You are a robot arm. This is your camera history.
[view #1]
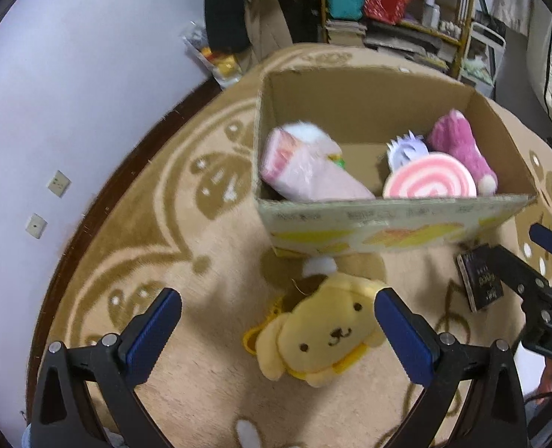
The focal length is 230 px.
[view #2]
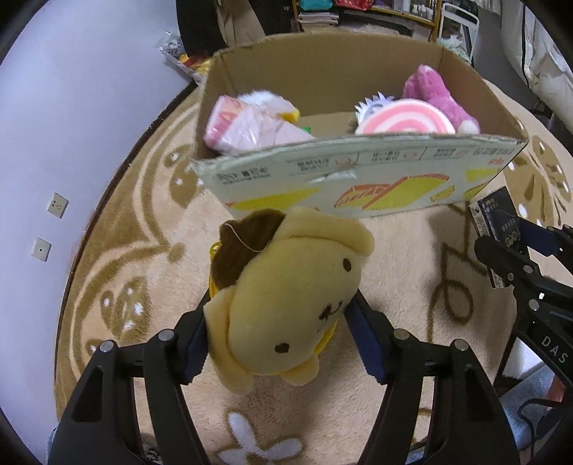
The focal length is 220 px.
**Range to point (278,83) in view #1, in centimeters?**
around 18.7 cm

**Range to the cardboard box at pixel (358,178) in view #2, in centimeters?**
around 12.3 cm

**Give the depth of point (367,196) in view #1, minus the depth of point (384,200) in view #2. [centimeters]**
2.3 cm

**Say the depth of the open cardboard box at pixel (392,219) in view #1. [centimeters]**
around 13.3 cm

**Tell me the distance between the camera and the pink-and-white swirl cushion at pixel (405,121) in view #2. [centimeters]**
around 11.7 cm

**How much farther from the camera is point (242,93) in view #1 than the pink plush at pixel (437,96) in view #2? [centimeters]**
24.5 cm

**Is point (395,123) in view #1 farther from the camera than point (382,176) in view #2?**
yes

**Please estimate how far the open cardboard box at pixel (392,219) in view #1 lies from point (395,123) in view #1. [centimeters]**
around 15.9 cm

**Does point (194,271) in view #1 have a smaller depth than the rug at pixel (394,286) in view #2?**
no

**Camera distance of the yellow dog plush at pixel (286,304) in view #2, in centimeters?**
around 8.2 cm

